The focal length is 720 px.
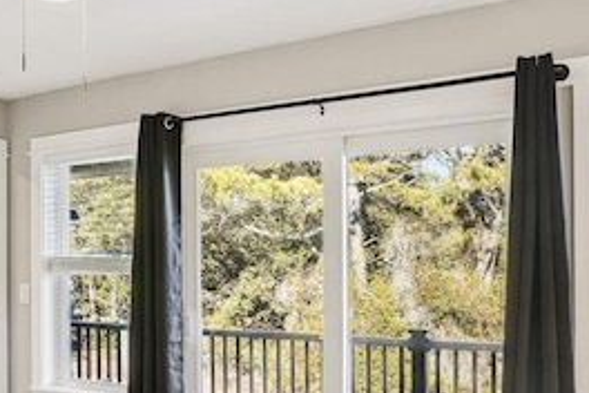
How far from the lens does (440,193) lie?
11.7 ft

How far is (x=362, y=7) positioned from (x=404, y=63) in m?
0.35

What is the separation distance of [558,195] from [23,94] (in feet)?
10.1

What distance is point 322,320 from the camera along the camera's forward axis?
3642mm

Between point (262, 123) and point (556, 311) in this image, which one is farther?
point (262, 123)

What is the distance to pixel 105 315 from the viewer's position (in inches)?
168

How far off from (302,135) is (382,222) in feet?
1.93

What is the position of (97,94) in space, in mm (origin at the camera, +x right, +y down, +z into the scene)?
(-1178, -611, 4251)

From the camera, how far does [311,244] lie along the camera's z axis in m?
3.76

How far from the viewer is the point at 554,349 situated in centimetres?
305

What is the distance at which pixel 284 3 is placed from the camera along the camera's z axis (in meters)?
3.26

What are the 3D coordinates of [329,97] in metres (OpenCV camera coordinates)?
(0.14, -0.46, 3.66)

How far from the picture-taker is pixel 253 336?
13.1ft

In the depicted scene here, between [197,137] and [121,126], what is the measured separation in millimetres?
495

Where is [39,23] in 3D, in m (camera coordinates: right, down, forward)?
(-1.16, -0.79, 3.23)

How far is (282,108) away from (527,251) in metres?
1.34

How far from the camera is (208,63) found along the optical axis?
3982 millimetres

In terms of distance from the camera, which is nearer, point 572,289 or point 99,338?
point 572,289

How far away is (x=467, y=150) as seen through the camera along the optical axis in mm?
3533

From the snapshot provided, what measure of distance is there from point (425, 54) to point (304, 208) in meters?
0.89
